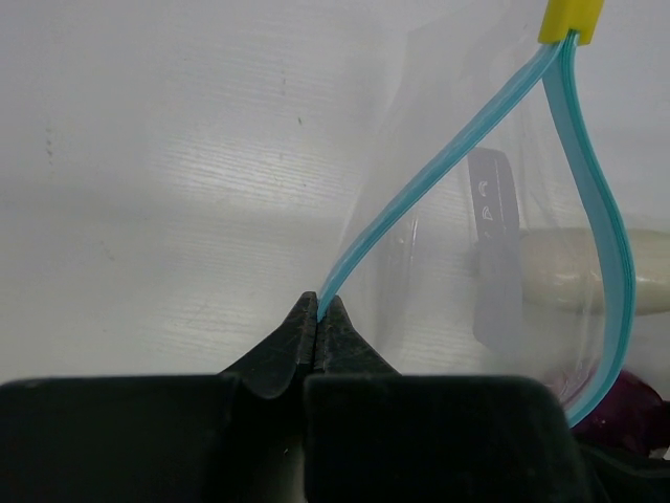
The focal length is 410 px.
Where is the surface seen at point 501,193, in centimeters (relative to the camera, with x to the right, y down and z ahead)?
(11.8, -4.6, 29.3)

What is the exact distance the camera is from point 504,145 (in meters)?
0.290

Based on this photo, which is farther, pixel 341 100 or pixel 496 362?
pixel 496 362

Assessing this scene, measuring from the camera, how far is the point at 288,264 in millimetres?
300

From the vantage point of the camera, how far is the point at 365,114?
28.9cm

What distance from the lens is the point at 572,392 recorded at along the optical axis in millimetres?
311

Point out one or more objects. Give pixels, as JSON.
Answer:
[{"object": "yellow slider", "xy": [571, 19]}]

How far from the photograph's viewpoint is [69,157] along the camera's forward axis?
0.952 feet

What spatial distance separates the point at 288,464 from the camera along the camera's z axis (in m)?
0.064

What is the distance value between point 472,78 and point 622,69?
0.348 ft

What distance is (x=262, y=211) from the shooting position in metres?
0.296

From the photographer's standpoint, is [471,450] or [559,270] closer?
[471,450]

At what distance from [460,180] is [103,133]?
256 millimetres

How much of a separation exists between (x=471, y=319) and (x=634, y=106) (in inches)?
7.50

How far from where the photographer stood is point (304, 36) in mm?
283

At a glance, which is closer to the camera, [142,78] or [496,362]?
[142,78]

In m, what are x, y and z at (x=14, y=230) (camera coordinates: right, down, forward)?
(-0.237, -0.020, 0.296)

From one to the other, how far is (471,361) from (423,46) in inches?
9.09
